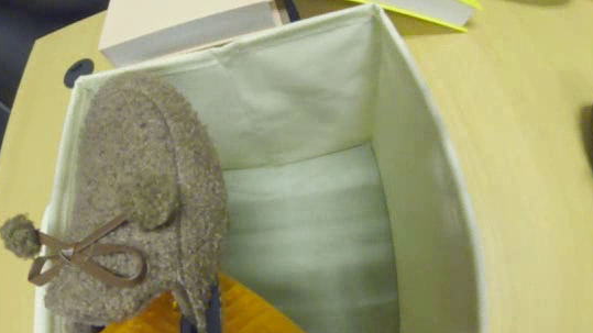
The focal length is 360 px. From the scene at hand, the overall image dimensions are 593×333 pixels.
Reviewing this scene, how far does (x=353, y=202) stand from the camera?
11.43 inches

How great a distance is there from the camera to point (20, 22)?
0.494 m

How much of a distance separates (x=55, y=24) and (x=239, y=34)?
523 millimetres

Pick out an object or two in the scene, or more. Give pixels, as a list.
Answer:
- wooden table (538, 99)
- brown fuzzy shoe (142, 198)
- open cream fabric storage box (428, 220)

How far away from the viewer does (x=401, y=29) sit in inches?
14.78

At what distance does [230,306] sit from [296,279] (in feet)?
0.528

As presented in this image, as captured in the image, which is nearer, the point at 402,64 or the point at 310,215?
the point at 402,64

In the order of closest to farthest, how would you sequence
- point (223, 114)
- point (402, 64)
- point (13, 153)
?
point (402, 64), point (223, 114), point (13, 153)

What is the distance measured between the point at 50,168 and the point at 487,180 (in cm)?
47.1

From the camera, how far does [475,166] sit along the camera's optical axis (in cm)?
29.9

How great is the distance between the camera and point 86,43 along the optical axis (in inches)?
17.39

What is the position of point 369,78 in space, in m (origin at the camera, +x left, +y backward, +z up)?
(-0.050, -0.223, 0.064)

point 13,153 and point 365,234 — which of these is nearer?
point 365,234

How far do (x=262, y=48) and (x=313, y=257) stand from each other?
183mm

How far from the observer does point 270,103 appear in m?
0.232

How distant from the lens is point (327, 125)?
0.269 metres

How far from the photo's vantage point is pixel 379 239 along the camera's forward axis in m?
0.276

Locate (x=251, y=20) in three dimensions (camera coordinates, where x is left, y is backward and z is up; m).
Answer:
(0.032, -0.272, 0.139)
